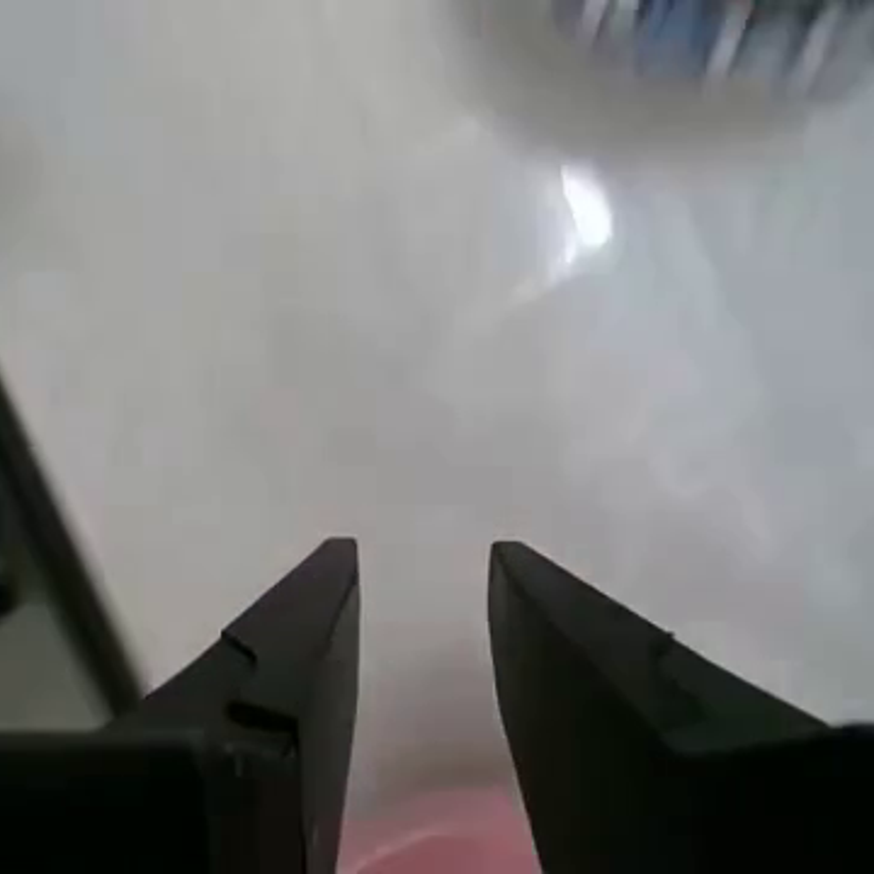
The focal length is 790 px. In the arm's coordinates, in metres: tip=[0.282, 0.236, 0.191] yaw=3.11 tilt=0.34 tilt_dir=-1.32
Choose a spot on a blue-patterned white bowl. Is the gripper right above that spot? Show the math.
Blue-patterned white bowl: at (804, 47)
Spot straight below the gripper: (428, 471)
Offset right in the picture ≈ 0.113 m
Offset up in the picture ≈ 0.133 m
Picture right, in the arm's axes = (cos(yaw), sin(yaw)) = (cos(3.11), sin(3.11)) = (-1.000, 0.032)
Picture up, in the arm's axes = (-sin(yaw), cos(yaw)) = (-0.032, -1.000)
Move = offset right × picture right + offset up × picture up = 0.113 × (-1.000, 0.032) + 0.133 × (-0.032, -1.000) = (-0.117, -0.129) m
New position = tip + move = (0.282, 0.236) + (-0.117, -0.129) = (0.165, 0.107) m
Length of the move = √((-0.117)² + (-0.129)²) = 0.174 m
Lined up (within 0.02 m)? 0.174 ≥ 0.02, so no
